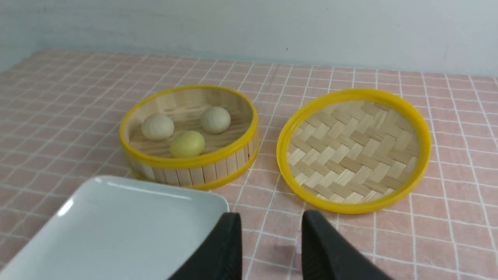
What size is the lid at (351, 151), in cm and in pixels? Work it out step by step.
True span ≈ 22.1 cm
Opposite edges: (277, 161), (430, 141)
Span in the image = √((430 - 277)² + (161 - 141)²) = 154 px
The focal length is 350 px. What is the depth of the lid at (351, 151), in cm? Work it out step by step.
Depth = focal length × true span / span in the image = 350 × 22.1 / 154 = 50.2 cm
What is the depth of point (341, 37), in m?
0.789
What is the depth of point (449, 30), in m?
0.718
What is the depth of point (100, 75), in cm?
86.5
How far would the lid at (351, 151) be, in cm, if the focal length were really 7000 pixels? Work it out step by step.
Depth = focal length × true span / span in the image = 7000 × 22.1 / 154 = 1004.5 cm
